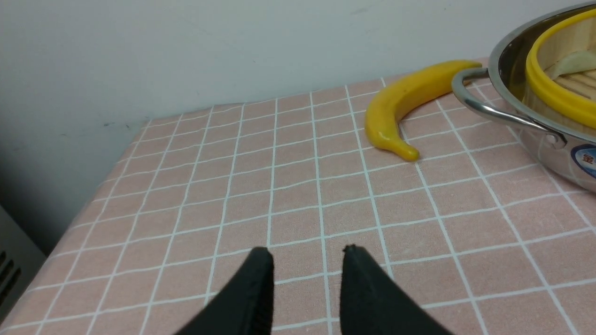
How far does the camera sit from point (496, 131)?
1.314ft

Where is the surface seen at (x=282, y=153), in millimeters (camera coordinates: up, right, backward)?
(15, -16, -442)

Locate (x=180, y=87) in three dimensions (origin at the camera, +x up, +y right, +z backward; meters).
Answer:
(0.102, -0.149, -0.538)

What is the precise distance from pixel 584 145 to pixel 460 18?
0.918 feet

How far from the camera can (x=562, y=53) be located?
39.2 cm

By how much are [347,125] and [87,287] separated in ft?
0.947

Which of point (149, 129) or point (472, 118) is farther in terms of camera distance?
point (149, 129)

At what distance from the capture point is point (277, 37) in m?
0.505

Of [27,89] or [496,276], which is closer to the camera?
[496,276]

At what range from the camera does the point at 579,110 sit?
0.923 feet

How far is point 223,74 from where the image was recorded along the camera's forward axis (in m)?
0.531

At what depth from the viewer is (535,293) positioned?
26.3 cm

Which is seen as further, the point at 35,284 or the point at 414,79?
the point at 414,79

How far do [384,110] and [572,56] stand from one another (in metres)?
0.177

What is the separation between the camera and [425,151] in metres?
0.398

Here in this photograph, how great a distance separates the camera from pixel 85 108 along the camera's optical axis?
0.548m

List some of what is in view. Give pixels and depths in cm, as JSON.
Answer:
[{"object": "pot", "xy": [536, 140], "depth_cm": 31.5}]

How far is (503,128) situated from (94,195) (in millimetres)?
415
